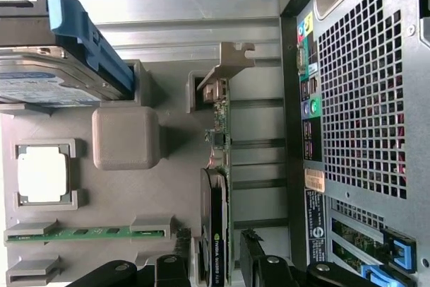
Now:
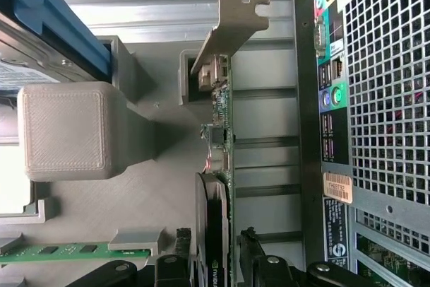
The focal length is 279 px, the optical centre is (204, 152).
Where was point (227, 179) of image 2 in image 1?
[225, 173]
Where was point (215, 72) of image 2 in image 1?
[216, 92]
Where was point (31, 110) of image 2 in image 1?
[101, 125]
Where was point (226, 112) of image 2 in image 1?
[225, 121]
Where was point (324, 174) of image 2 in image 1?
[305, 170]
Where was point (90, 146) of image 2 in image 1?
[139, 148]
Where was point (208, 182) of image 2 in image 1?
[212, 175]
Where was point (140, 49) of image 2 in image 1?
[155, 67]
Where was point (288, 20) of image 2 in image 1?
[276, 42]
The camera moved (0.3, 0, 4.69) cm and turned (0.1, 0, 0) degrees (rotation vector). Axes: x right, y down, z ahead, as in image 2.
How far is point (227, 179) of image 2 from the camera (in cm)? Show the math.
Match in image 1: (225, 173)
Lens distortion: small
Without the rotation = (225, 173) rotated by (-0.1, 0, 0) degrees = (225, 173)
Shift in y = 173 − 179 = -6 px, too small to triangulate
Depth by eye ≈ 14.7 cm
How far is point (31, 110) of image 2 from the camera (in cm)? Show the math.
Match in image 1: (101, 125)
Lens distortion: small
Without the rotation = (101, 125) rotated by (-0.1, 0, 0) degrees = (101, 125)
Shift in x = 101 − 31 = 70 px
Pixels from centre = 101 − 204 = -103 px
Depth = (focal length × move right − pixels from centre × move ahead) ÷ shift = (279 × 0.3 − (-103) × 4.69) ÷ 70 = (83.7 − (-483.07)) ÷ 70 = 566.77 ÷ 70 = 8.1 cm
